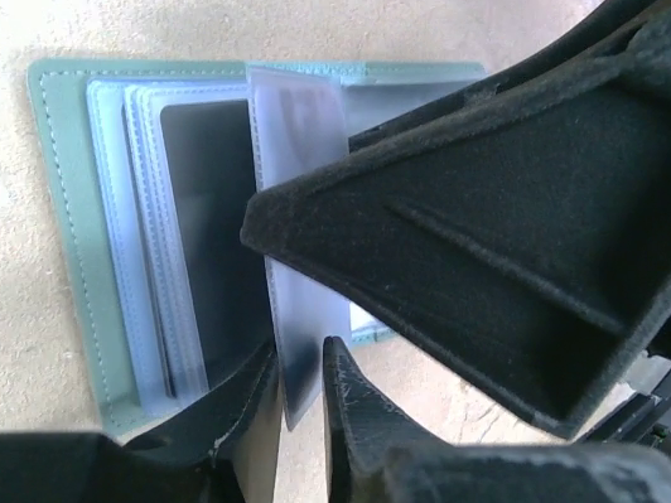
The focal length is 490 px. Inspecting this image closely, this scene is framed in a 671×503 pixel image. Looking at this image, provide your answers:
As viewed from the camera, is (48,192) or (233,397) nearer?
(233,397)

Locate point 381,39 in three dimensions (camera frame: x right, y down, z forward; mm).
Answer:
(17, -76, 178)

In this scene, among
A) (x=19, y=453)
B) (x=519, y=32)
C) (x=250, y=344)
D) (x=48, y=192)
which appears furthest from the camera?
(x=519, y=32)

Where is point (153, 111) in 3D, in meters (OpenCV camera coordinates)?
(-0.049, -0.038, 0.132)

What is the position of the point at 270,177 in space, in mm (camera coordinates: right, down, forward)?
(-16, -18, 118)

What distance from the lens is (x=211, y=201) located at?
0.146 metres

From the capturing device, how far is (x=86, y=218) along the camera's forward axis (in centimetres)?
13.1

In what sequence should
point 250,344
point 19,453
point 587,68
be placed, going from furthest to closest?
point 250,344
point 587,68
point 19,453

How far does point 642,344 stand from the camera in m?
0.078

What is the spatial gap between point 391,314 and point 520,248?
29mm

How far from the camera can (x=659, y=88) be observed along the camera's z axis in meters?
0.070

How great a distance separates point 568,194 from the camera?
82 mm

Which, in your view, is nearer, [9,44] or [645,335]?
[645,335]

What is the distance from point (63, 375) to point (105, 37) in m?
0.091

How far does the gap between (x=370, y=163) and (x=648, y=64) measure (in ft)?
0.152

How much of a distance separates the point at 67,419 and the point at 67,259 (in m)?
0.047

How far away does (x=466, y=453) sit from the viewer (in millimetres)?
32

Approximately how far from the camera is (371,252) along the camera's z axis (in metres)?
0.101

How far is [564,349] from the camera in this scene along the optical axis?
0.088 meters

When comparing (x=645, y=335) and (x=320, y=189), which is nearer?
(x=645, y=335)

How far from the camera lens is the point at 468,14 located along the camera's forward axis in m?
0.202

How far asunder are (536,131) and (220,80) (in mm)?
97

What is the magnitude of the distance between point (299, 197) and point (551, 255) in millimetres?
50
